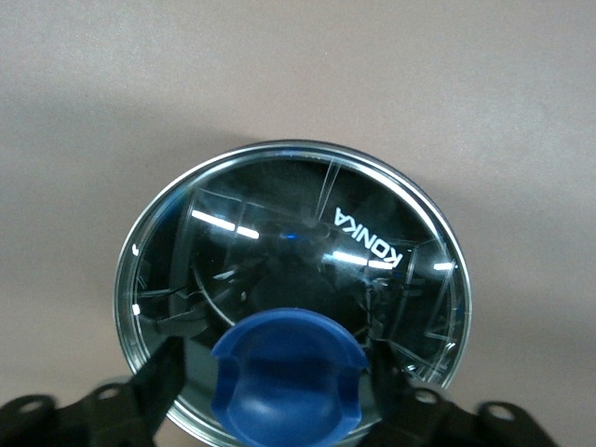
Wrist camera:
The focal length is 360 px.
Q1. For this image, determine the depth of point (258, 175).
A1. 17.2 centimeters.

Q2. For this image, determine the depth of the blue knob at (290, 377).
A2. 13.8 centimeters.

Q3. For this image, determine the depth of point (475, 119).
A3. 22.9 centimeters.

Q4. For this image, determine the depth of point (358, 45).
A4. 21.9 centimeters.

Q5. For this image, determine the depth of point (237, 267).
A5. 19.6 centimeters.

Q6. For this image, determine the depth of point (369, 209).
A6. 16.9 centimeters.

